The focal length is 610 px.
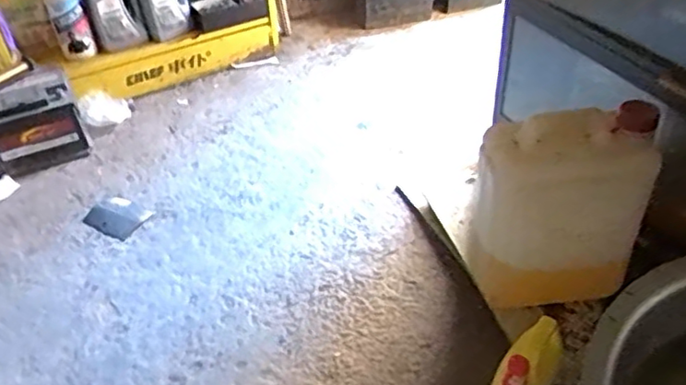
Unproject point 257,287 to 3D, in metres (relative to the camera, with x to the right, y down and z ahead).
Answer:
(-0.181, 0.202, 1.300)

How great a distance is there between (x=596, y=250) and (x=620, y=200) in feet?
0.351

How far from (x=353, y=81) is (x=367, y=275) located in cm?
86.7

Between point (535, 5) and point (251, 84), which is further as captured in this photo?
point (251, 84)

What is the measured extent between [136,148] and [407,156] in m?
0.744

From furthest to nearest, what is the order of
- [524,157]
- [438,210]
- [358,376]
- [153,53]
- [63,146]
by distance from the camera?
[153,53], [63,146], [438,210], [358,376], [524,157]

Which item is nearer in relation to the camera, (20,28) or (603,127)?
(603,127)

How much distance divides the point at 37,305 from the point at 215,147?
2.038 ft

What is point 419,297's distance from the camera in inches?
49.14

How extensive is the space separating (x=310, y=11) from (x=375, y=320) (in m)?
1.540

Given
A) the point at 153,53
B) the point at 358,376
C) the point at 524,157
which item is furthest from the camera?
the point at 153,53

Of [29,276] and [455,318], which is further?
[29,276]

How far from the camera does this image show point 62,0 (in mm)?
1734

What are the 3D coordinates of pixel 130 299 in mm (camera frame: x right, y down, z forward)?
(-447, 226, 1292)

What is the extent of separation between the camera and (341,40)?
2125 mm

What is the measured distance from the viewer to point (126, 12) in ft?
5.916

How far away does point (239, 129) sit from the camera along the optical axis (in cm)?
175.7

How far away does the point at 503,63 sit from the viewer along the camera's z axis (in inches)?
60.24

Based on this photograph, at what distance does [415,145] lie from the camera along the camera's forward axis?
169.1 centimetres

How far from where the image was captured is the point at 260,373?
1.139m

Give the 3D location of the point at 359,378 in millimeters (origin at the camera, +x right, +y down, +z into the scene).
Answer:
(29, 338, 1116)

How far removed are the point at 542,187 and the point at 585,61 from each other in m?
0.393

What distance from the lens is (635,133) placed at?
0.989 metres
